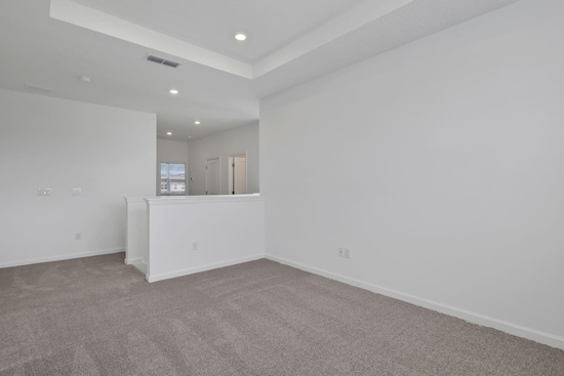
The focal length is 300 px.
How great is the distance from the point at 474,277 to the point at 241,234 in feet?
10.5

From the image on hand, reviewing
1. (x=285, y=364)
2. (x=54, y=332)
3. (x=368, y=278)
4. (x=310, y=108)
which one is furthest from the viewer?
(x=310, y=108)

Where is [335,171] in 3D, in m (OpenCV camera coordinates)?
(0.71, -0.21, 3.90)

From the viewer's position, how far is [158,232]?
3.92 metres

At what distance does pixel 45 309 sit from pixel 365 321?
3137 mm

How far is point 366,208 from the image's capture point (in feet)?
11.6

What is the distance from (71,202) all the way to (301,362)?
5071 millimetres

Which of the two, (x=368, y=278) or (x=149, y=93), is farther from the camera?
(x=149, y=93)

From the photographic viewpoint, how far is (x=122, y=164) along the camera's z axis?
19.0ft

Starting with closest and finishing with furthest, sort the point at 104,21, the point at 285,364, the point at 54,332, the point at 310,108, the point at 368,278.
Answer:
the point at 285,364 < the point at 54,332 < the point at 104,21 < the point at 368,278 < the point at 310,108

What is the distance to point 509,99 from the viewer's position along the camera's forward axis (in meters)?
2.49

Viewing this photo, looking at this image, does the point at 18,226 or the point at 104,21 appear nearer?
the point at 104,21

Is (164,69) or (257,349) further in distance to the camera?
(164,69)

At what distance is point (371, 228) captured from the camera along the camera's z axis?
3.49 metres

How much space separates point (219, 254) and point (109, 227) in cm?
257

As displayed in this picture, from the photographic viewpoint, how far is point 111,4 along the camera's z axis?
2.83m

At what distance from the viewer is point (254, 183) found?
7229 mm

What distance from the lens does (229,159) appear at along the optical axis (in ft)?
27.0

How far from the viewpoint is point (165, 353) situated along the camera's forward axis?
2.15 meters

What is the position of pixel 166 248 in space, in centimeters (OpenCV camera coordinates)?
(-155, 82, 398)

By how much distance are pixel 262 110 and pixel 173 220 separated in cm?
238

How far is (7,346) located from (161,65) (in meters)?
3.15

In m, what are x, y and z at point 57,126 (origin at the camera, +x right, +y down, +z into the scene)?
(-3.78, -1.03, 5.10)
